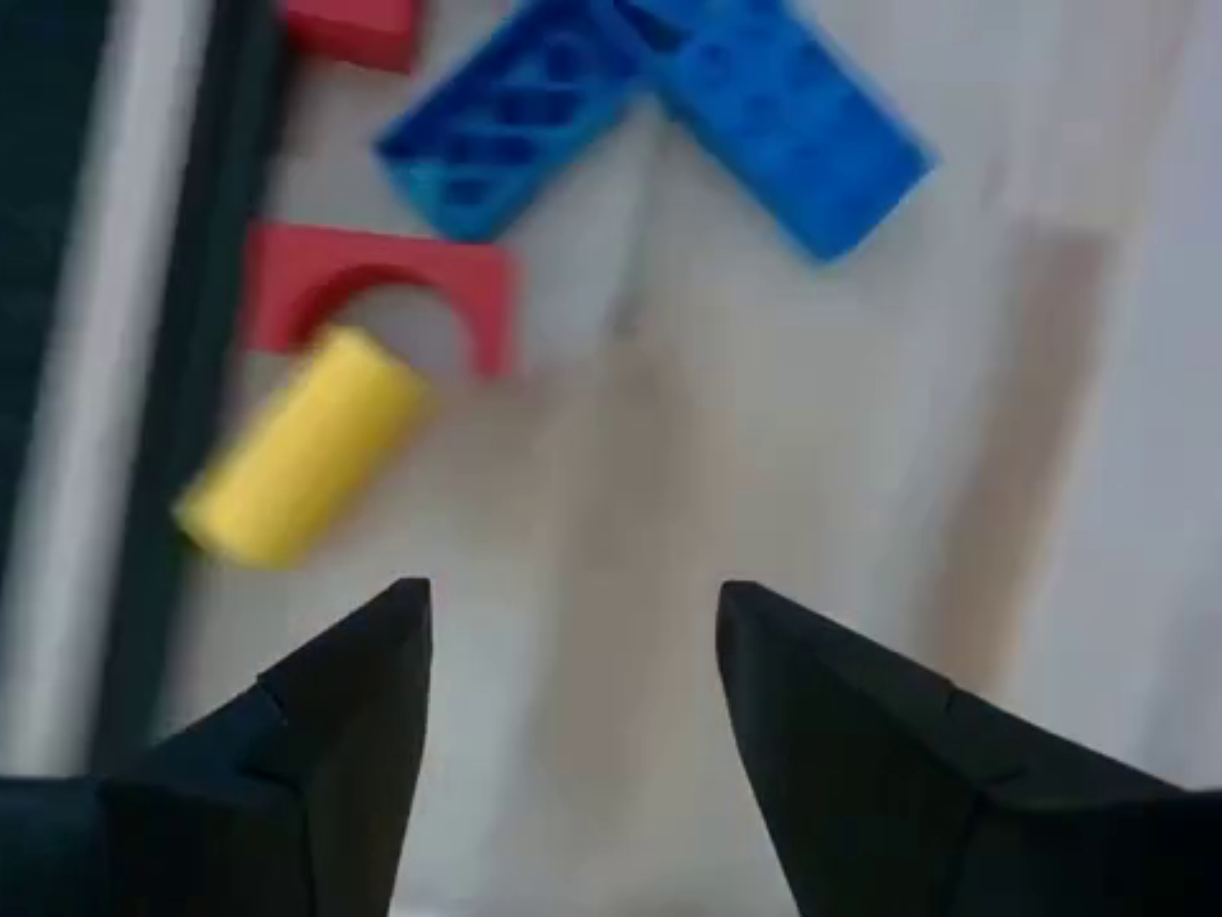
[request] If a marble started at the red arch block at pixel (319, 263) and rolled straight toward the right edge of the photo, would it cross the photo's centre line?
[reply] yes
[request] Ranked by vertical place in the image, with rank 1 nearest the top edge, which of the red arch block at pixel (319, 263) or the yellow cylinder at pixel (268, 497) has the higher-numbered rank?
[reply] the yellow cylinder
